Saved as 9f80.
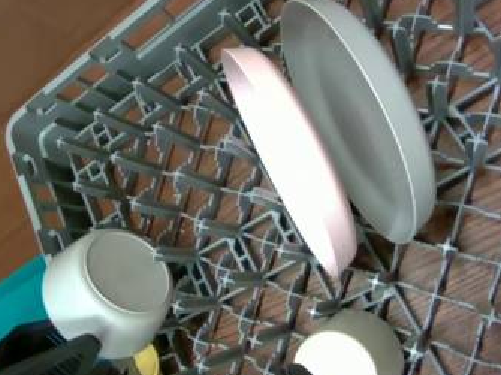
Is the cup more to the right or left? Left.
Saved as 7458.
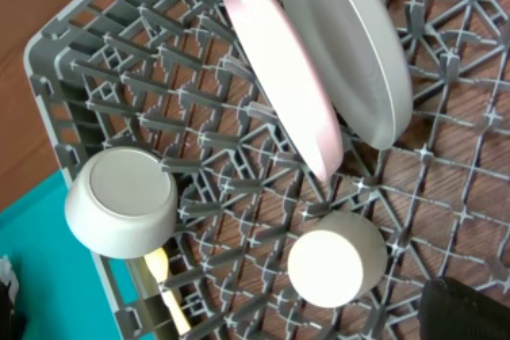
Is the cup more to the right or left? Left.
